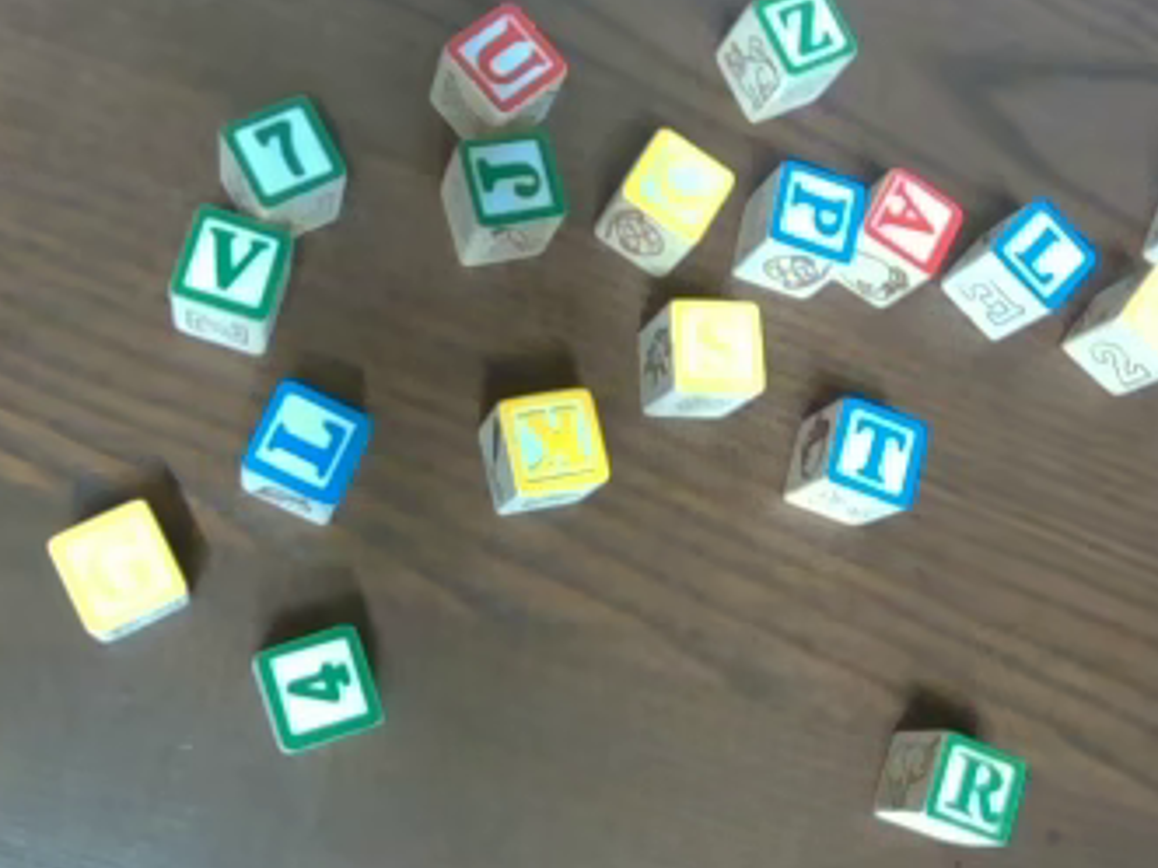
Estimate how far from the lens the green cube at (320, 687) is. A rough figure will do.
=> 13 inches
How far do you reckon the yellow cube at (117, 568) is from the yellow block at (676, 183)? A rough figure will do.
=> 8 inches
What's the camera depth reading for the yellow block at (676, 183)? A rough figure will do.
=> 14 inches
